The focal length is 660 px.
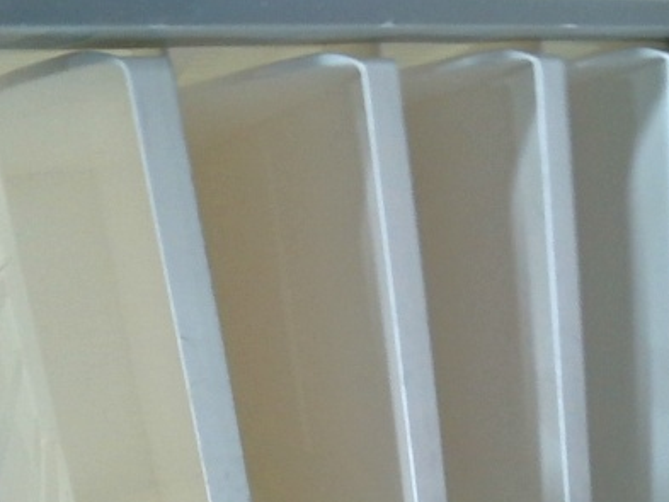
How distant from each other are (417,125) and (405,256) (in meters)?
0.060

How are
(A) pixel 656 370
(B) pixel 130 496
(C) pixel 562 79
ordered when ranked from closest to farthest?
(C) pixel 562 79, (A) pixel 656 370, (B) pixel 130 496

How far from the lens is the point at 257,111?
27.4 cm

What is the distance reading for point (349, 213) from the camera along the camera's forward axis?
0.747 feet

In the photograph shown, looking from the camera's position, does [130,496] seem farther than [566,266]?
Yes

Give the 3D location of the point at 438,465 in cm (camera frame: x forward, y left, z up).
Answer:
(21.6, -3.5, -7.3)

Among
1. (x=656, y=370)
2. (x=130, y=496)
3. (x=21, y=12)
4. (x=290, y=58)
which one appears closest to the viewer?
(x=21, y=12)

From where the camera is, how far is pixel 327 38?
0.646 feet

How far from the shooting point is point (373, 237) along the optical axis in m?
0.213

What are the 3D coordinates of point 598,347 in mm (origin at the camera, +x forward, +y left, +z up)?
(290, -121, -44)

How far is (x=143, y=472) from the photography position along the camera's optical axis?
0.552m

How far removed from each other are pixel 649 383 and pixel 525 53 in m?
0.157

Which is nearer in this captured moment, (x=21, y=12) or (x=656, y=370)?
(x=21, y=12)

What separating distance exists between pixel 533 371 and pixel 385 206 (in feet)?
0.328

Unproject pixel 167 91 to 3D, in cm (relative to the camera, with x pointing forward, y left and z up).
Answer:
(17.5, 4.1, 4.0)

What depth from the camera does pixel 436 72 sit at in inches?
9.11

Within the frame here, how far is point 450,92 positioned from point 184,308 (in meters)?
0.127

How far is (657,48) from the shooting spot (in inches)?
10.00

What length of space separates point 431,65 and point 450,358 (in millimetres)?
117

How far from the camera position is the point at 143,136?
171 millimetres

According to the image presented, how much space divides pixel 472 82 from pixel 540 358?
0.351 ft

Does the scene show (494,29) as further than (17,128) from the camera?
No

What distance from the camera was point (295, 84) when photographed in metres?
0.222
